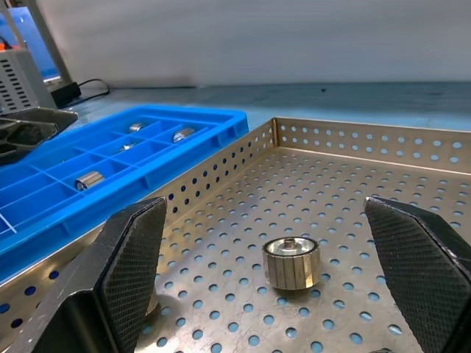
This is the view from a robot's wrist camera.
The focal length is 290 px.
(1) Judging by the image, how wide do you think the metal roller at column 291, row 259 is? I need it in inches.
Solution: My estimate is 1.3 inches.
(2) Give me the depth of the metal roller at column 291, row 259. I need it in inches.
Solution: I'd estimate 6.7 inches.
